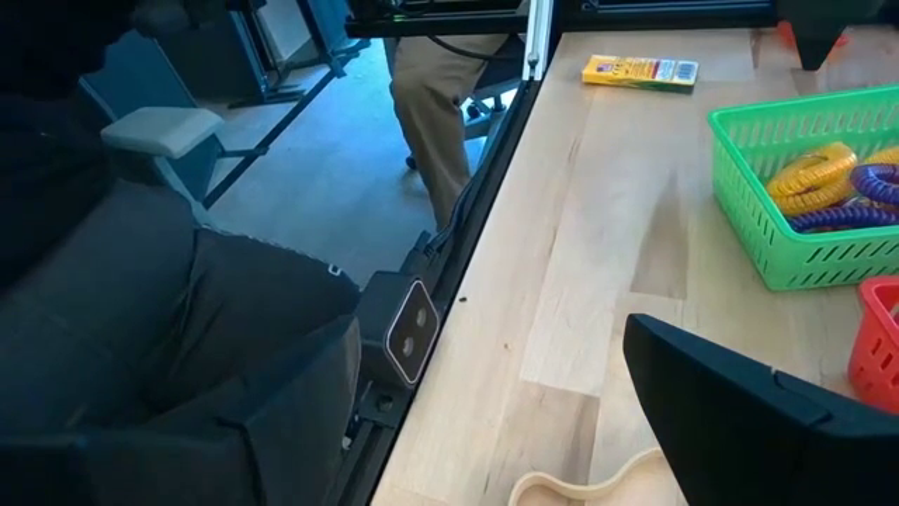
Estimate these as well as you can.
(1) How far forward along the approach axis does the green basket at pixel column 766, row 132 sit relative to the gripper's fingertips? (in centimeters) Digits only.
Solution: 19.4
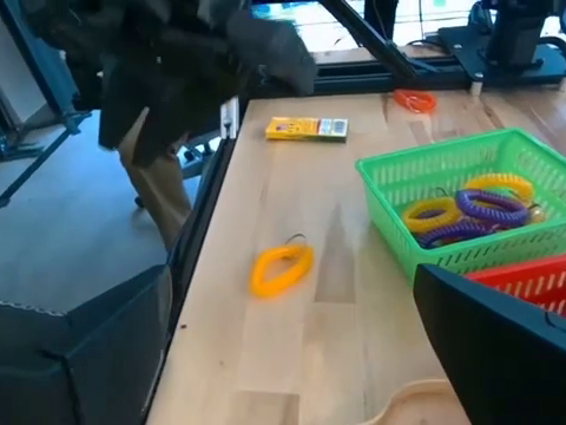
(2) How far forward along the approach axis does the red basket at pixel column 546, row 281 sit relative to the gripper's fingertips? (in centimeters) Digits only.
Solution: 10.5
